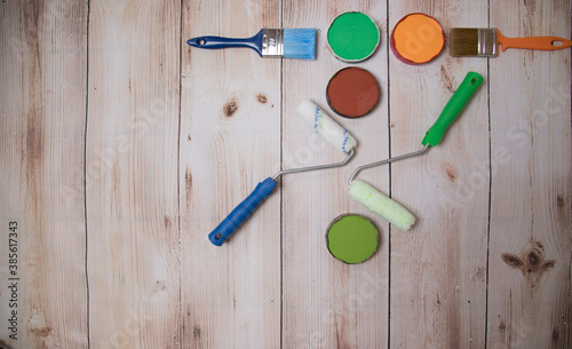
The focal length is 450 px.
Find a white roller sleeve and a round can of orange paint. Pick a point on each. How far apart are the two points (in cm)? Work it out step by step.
White roller sleeve: at (381, 205), depth: about 72.5 cm
Round can of orange paint: at (416, 39), depth: about 74.4 cm
Offset across the image: about 27.9 cm
Depth offset = 74.4 - 72.5 = 1.9 cm
Straight-line distance = sqrt(offset across the image^2 + depth offset^2) = sqrt(27.9^2 + 1.9^2) = 28.0 cm
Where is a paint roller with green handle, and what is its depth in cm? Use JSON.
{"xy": [427, 142], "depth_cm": 73.8}
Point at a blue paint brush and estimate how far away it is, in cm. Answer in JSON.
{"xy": [268, 42], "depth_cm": 74.8}
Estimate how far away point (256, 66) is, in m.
0.767
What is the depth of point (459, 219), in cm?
76.1
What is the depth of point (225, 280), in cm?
77.2
